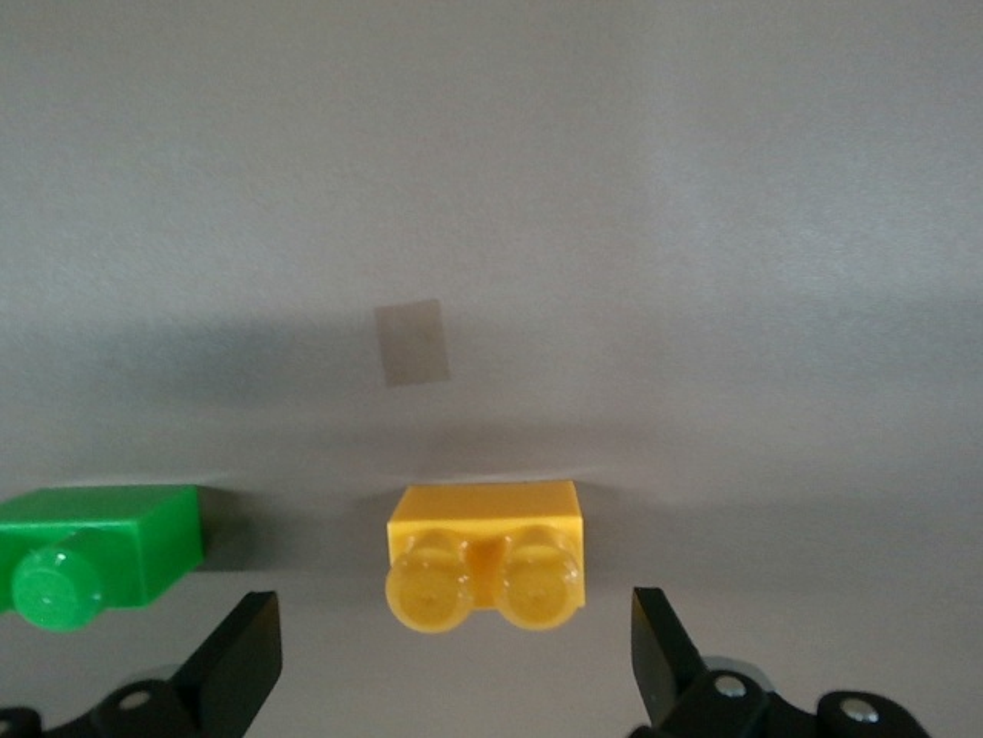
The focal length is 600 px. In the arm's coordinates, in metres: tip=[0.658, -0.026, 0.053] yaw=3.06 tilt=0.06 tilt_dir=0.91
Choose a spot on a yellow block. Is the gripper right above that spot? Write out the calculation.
Yellow block: pixel (472, 546)
Going straight down, the gripper lands at: (461, 586)
Offset right in the picture ~ 0.002 m
Offset up in the picture ~ 0.003 m
Picture right, in the arm's axes = (cos(yaw), sin(yaw)) = (cos(3.06), sin(3.06)) = (-0.997, 0.082)
Picture up, in the arm's axes = (-sin(yaw), cos(yaw)) = (-0.082, -0.997)
Move = offset right * picture right + offset up * picture up = 0.002 * (-0.997, 0.082) + 0.003 * (-0.082, -0.997) = (-0.002, -0.003) m
Goal = tip + move = (0.658, -0.026) + (-0.002, -0.003) = (0.656, -0.029) m
Distance to move = sqrt((-0.002)**2 + (-0.003)**2) = 0.004 m
Lined up (within 0.02 m)? 0.004 < 0.02, so yes
